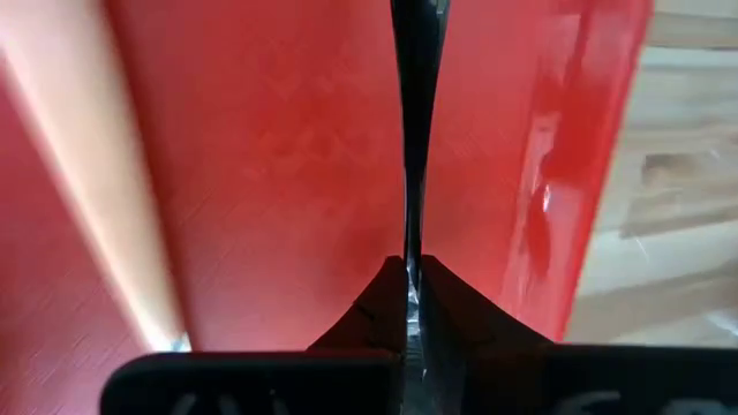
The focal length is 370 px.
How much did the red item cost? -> The photo can't tell us its price.
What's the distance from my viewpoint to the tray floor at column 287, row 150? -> 11.7 cm.
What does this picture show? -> A black gripper holds a thin, shiny dark object over a red tray-like surface, with a pale tan stick-like object on the left and a light wood-look surface on the right.
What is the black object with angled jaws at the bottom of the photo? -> A gripper
